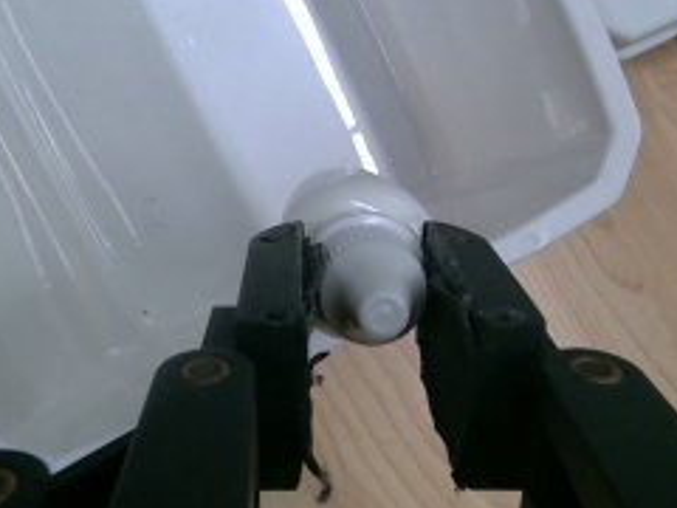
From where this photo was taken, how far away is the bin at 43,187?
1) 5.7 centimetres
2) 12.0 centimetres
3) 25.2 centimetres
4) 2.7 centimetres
3
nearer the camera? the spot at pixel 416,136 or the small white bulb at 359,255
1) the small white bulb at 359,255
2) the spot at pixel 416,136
1
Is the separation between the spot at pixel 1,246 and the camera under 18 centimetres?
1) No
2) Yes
1
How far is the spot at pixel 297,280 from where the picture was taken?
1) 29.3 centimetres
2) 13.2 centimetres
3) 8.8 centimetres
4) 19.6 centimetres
3
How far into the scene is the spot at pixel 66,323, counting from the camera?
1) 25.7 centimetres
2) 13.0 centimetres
1
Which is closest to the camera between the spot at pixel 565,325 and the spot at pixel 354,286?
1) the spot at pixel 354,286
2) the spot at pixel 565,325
1
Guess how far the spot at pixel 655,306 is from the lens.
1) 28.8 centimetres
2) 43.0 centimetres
1
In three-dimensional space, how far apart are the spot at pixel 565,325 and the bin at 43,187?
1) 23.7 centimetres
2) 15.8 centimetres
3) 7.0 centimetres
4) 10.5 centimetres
1
